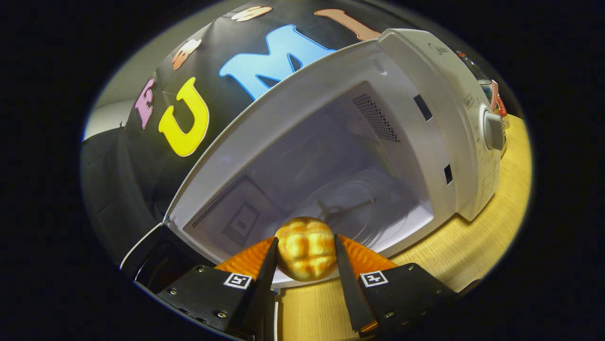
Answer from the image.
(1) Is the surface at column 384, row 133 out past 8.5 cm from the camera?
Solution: yep
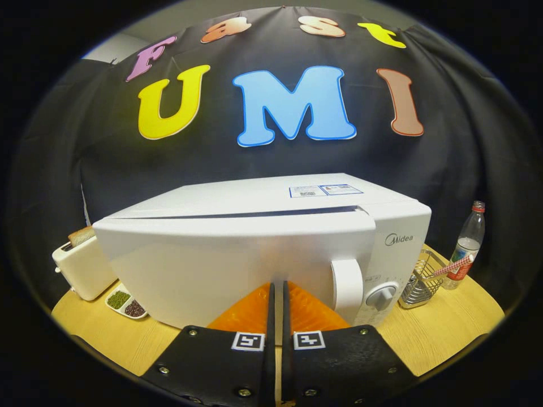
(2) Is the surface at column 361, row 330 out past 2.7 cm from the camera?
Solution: yep
